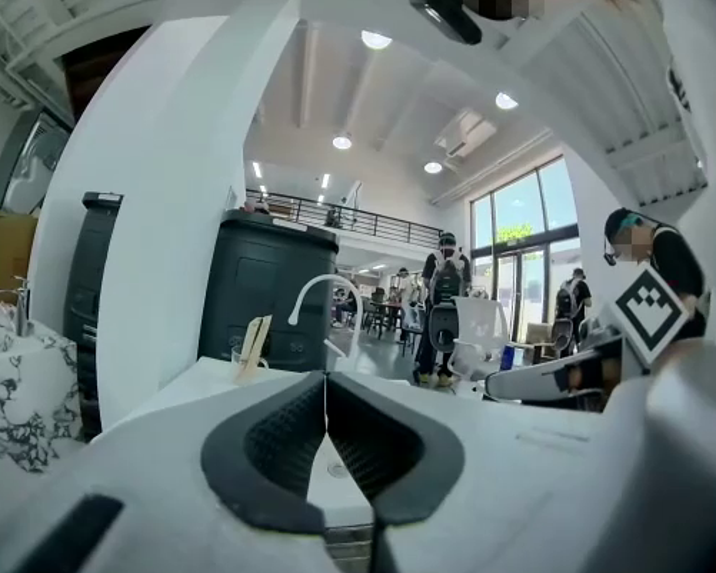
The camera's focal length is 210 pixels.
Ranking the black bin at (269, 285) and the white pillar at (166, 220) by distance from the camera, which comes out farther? The black bin.
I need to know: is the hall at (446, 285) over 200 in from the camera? No.
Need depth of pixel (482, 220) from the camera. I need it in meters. 6.037 m.
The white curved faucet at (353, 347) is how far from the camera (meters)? 0.638 m.
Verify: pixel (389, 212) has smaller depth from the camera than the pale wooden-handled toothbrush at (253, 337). No.
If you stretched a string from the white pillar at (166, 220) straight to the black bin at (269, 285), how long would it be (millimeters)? 422 mm.
